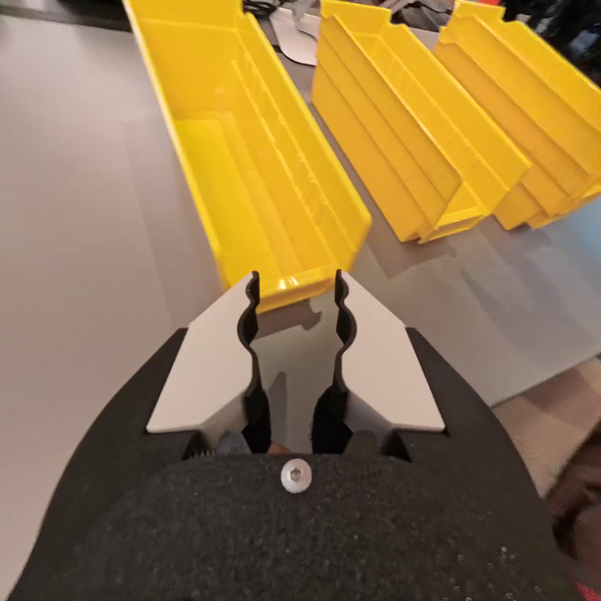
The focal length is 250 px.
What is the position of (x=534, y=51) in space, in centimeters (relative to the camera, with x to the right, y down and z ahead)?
(31.8, -33.8, 34.2)

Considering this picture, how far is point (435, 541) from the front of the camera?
0.137 feet

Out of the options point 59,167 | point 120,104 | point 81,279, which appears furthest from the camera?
point 120,104

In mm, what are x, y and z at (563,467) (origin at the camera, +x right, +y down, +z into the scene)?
(259, 165, 248)

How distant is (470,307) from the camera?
29.4 cm

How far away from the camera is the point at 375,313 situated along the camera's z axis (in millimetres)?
102

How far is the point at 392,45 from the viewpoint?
331 mm

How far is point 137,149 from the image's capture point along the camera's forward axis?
0.886 feet

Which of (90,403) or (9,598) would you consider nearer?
(9,598)

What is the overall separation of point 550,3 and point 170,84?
11.068ft

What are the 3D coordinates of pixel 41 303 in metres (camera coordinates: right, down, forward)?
(-0.198, 0.002, 0.193)

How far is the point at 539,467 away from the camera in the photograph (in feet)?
0.791

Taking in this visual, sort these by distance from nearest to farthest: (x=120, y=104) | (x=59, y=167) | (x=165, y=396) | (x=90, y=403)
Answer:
1. (x=165, y=396)
2. (x=90, y=403)
3. (x=59, y=167)
4. (x=120, y=104)

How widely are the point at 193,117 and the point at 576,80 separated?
0.483 meters

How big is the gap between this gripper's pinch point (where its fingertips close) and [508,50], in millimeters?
395

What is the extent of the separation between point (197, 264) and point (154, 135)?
0.172 meters

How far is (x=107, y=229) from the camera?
228 mm

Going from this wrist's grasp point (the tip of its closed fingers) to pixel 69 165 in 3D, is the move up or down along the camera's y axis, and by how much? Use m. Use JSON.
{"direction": "up", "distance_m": 0.116}

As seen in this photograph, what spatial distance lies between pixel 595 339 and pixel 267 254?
0.426 m

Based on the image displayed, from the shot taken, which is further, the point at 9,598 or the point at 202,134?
the point at 202,134

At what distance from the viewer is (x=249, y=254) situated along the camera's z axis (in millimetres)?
251

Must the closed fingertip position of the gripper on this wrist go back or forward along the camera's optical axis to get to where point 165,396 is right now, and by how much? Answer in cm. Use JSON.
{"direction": "back", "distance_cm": 8.4}

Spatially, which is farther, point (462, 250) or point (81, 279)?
point (462, 250)

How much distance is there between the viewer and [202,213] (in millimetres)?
137

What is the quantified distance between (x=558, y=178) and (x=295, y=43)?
44.8cm

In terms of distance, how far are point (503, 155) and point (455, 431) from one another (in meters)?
0.323

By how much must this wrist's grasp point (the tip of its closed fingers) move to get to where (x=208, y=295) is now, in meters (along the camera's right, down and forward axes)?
(-0.083, 0.010, 0.074)
